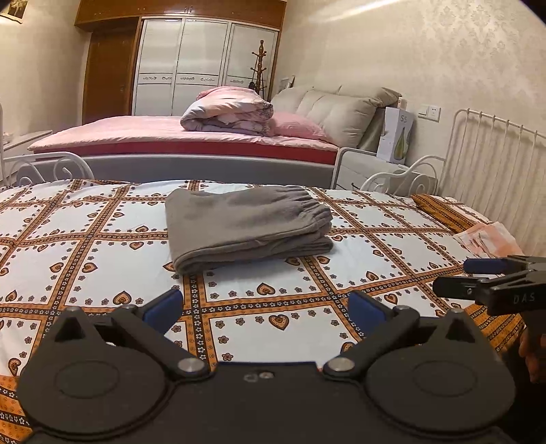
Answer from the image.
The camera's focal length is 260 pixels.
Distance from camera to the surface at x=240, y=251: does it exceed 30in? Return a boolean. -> false
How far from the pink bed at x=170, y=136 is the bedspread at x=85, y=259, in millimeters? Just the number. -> 1030
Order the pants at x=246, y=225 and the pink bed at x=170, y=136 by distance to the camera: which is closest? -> pants
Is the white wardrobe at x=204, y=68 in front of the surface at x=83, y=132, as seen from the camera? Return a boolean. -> false
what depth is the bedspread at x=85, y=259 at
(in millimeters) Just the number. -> 340
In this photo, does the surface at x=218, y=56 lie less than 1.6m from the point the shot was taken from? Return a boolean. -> false
